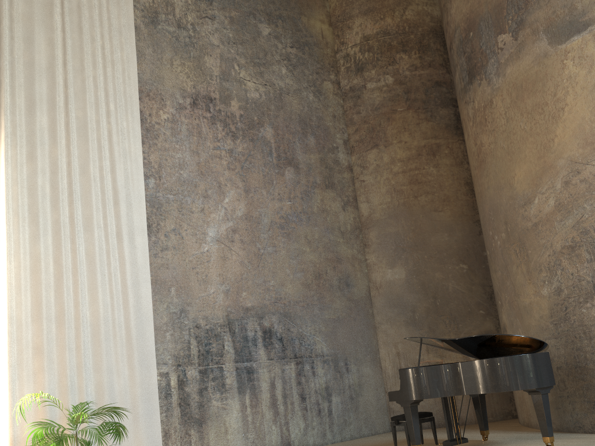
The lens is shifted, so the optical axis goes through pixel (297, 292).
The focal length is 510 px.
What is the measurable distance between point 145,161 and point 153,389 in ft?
10.1

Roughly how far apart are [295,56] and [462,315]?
5.38 m

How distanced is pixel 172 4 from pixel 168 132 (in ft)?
7.18

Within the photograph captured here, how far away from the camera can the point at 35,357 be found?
18.1 ft

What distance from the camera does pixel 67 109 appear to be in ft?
20.6

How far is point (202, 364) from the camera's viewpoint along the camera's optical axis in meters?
6.77

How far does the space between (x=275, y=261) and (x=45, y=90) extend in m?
3.74

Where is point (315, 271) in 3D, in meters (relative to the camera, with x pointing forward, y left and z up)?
(8.25, -0.29, 0.33)

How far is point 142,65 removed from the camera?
7.24 meters

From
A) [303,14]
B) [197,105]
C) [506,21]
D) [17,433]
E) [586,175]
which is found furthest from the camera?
[303,14]

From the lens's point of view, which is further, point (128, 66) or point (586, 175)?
point (128, 66)

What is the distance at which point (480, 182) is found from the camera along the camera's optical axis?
7.57 m

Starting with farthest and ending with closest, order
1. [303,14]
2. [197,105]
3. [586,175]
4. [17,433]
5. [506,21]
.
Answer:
[303,14] > [197,105] > [506,21] > [586,175] > [17,433]

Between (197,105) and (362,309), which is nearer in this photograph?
(197,105)

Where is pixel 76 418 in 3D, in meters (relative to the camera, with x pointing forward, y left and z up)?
(4.76, 2.05, -1.18)

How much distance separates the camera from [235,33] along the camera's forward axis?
8.38 m

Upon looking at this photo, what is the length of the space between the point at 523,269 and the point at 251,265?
373 cm

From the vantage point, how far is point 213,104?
7812 millimetres

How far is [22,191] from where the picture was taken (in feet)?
19.0

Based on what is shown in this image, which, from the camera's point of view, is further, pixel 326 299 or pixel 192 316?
pixel 326 299

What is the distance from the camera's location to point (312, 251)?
830 centimetres

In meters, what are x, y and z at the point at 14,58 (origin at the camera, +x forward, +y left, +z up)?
(6.06, 3.36, 2.77)

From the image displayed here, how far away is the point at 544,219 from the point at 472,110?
2.31 m
